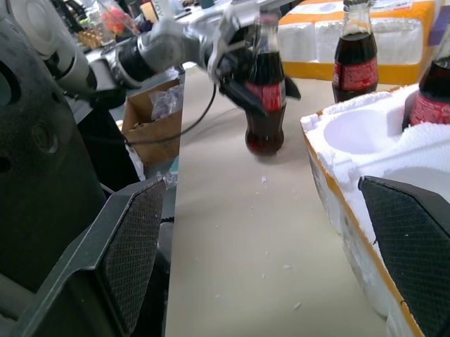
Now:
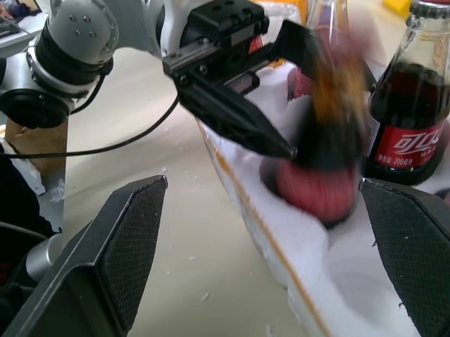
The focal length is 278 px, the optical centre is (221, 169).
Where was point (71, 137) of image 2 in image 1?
[183, 140]
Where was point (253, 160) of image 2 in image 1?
hidden
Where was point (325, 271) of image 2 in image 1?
hidden
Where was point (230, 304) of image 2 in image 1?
[321, 318]
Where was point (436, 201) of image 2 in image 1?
on the gripper
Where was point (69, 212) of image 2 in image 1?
[179, 206]
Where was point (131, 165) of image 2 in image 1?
[234, 171]
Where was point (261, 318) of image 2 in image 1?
out of view
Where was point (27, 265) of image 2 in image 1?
hidden
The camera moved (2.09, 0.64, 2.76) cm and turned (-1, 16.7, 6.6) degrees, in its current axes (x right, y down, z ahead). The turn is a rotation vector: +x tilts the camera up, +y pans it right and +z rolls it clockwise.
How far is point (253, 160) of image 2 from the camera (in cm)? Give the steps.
In image 1: hidden, so can't triangulate
Depth by eye ~ 19.0 cm
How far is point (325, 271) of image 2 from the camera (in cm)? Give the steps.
In image 1: hidden, so can't triangulate
Depth by eye ~ 13.9 cm
